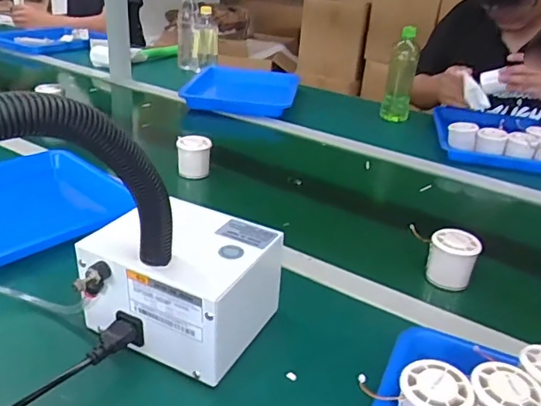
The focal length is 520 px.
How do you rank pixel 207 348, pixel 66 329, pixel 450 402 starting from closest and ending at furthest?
pixel 450 402, pixel 207 348, pixel 66 329

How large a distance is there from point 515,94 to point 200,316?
1094mm

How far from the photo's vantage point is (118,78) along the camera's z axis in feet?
4.46

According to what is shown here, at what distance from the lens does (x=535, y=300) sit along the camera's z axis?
27.48 inches

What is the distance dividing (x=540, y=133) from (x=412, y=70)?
304 mm

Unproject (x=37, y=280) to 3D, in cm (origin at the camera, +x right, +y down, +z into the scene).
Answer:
(-26.3, 8.7, 58.6)

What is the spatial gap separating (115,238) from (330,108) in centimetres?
100.8

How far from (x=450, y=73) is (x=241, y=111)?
494 mm

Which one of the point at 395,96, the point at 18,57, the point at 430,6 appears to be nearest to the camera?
the point at 395,96

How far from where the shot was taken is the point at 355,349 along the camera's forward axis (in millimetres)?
510

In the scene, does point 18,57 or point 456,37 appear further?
point 18,57

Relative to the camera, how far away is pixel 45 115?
0.34 m

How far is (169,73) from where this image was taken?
1595 mm

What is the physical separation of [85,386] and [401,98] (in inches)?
37.69

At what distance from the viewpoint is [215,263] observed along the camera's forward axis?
47.4cm

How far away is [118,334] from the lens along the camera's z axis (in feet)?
1.57

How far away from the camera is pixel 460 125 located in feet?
3.33

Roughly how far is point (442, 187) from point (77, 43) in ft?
4.15

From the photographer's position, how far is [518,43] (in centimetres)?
110.5

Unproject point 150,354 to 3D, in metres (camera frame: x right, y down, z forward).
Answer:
(-0.115, 0.145, 0.499)

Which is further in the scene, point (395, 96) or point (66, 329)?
point (395, 96)

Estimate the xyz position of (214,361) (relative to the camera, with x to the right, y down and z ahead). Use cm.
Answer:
(-5.0, 13.9, 45.7)

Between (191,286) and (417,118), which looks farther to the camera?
(417,118)
